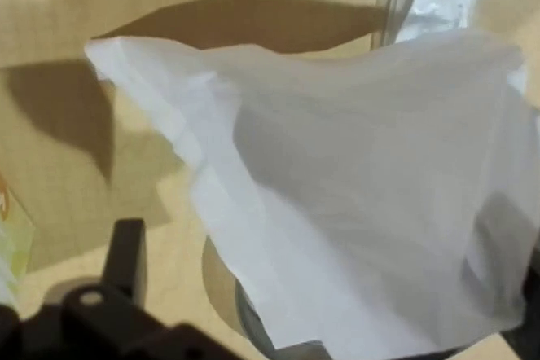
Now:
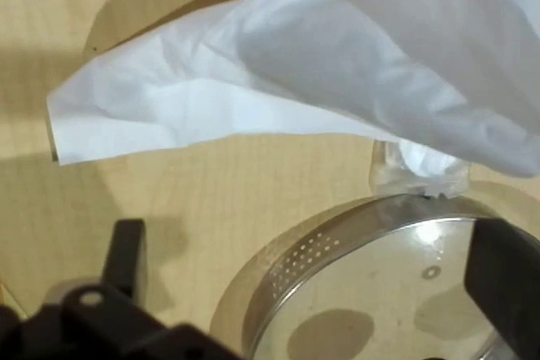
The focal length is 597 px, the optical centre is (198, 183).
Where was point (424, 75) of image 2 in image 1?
moved
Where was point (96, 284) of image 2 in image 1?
on the gripper
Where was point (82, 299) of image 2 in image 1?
on the gripper
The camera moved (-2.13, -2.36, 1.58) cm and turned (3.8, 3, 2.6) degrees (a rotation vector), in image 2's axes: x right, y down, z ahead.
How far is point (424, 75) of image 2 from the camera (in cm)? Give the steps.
In image 1: it moved, so can't triangulate
Depth ≈ 21.7 cm
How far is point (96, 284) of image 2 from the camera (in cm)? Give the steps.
In image 1: it moves with the camera, so can't triangulate
Depth ≈ 11.9 cm
